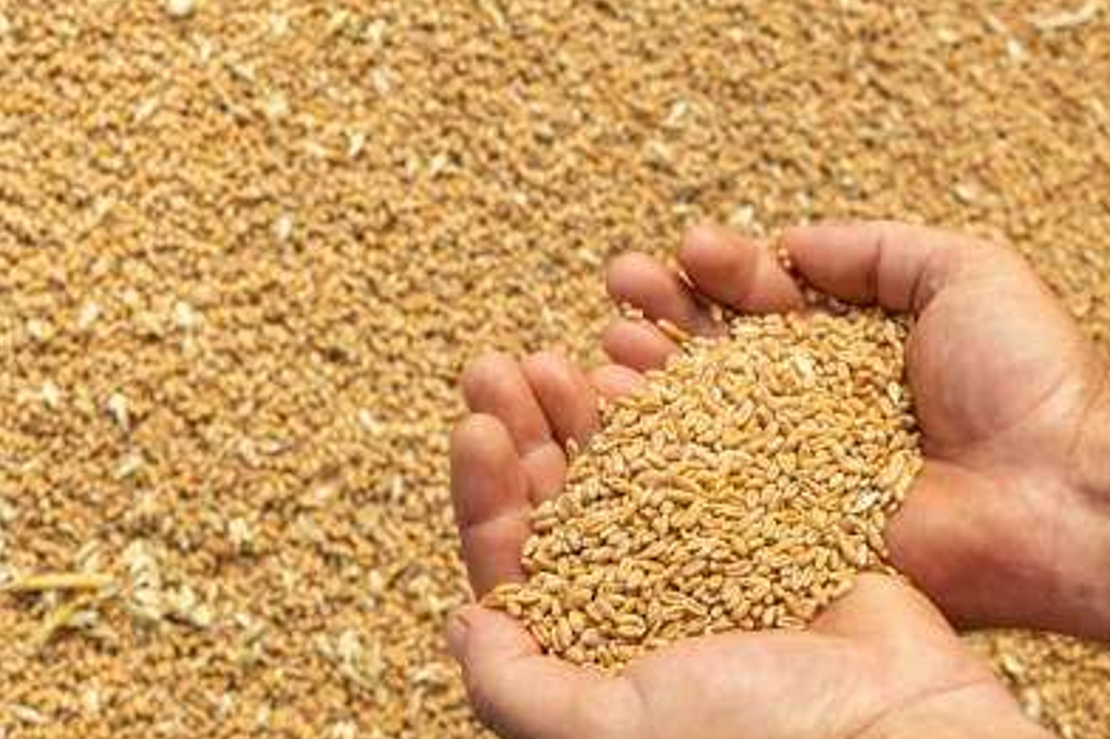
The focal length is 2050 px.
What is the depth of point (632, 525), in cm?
50.8
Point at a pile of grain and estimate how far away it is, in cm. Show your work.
Position in the image: (726, 491)
Edge pixels: (533, 632), (901, 355)
Span in pixels = √((901 − 533)² + (632 − 355)²) = 461 px
Actual span ≈ 11.5 cm
Depth = focal length × actual span / span in pixels = 2050 × 11.5 / 461 = 51.1 cm
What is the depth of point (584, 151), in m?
0.630
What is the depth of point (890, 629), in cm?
49.2
